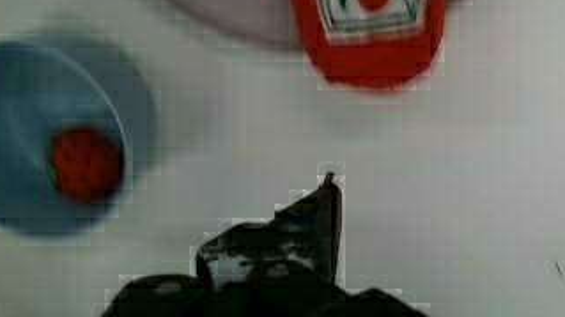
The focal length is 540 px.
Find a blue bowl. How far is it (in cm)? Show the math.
Position in the image: (59, 82)
Opposite edges: (66, 34), (66, 234)
Size in the image = 234 - 34 = 200 px
Physical size ≈ 10.6 cm
Depth = focal length · physical size / size in the image = 540 · 10.6 / 200 = 28.6 cm
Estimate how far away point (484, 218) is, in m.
0.278
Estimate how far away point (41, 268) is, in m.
0.292
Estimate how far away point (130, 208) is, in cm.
28.9
